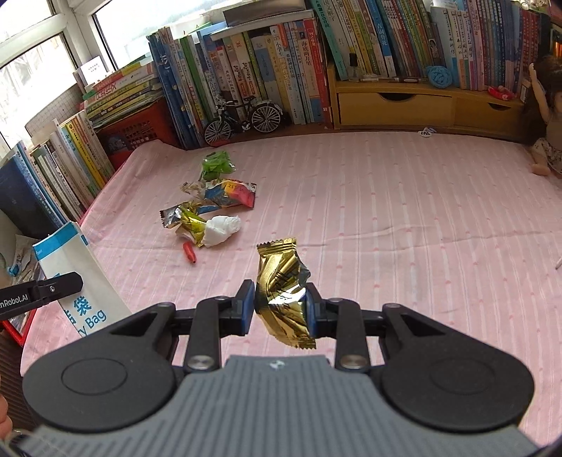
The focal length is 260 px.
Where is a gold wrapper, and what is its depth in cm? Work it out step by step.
Pixel: (281, 276)
Edges: (278, 240), (286, 344)
Apparent size = √((286 − 278)² + (344 − 240)²) = 104 px
Physical size ≈ 5.7 cm
Depth = focal length × physical size ÷ apparent size = 260 × 5.7 ÷ 104 = 14.2 cm
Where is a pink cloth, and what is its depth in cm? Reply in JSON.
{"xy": [443, 226], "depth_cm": 29.7}
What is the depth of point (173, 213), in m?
0.369
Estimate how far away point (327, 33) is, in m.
0.394
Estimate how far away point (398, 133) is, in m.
0.454
